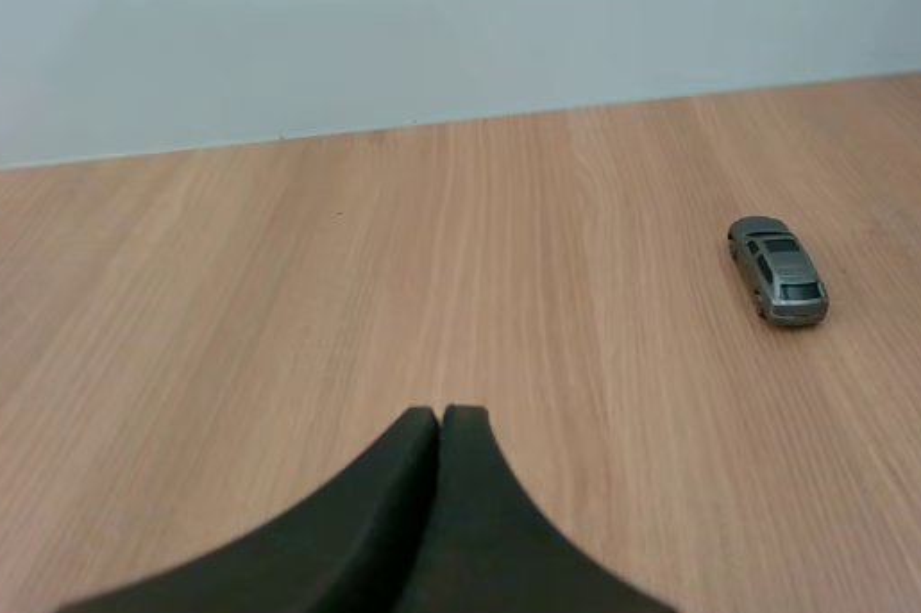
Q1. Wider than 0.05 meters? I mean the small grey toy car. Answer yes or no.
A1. no

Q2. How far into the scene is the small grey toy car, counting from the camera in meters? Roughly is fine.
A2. 0.28 meters

